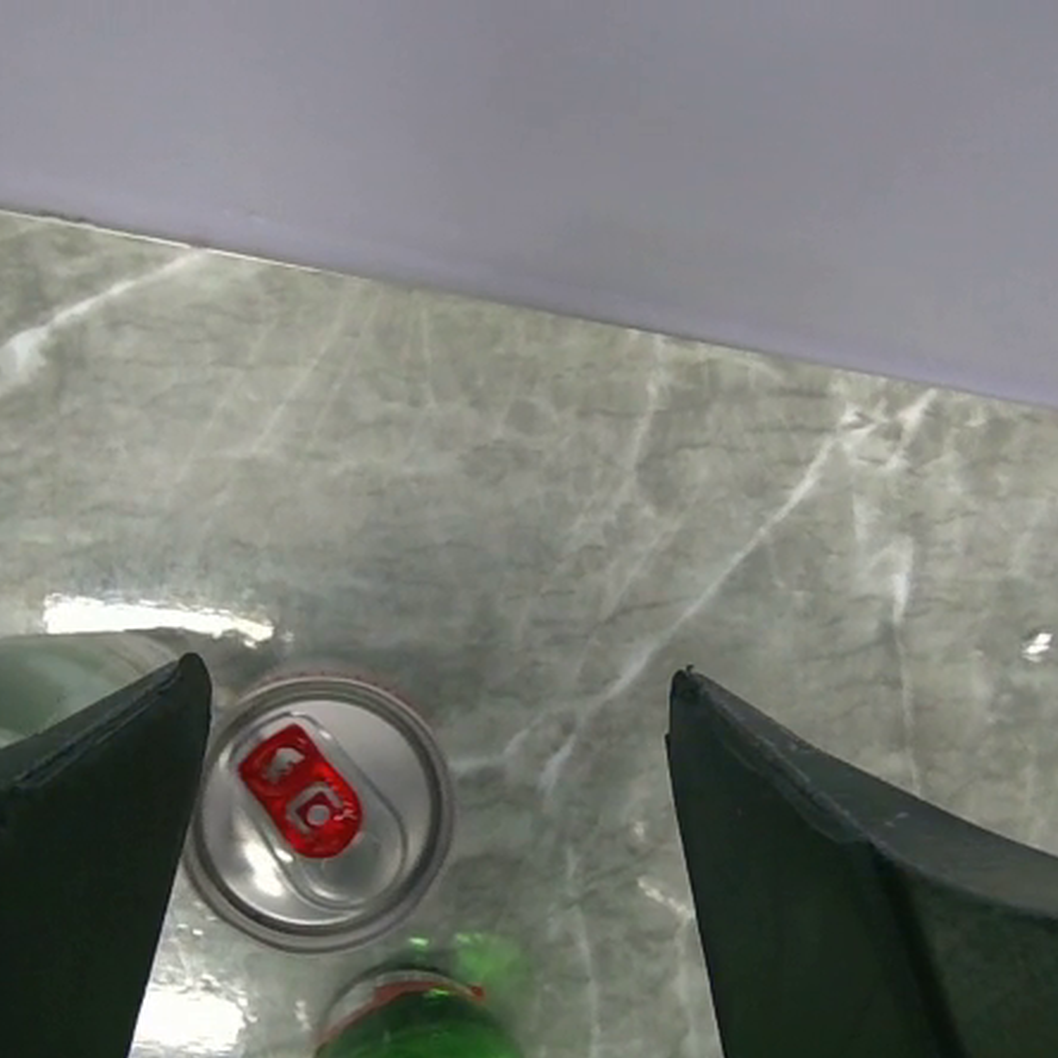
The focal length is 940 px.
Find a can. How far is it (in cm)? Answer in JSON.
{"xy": [325, 808], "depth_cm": 16.9}
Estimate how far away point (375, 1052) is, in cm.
24.4
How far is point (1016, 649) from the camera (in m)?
0.345
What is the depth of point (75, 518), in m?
0.293
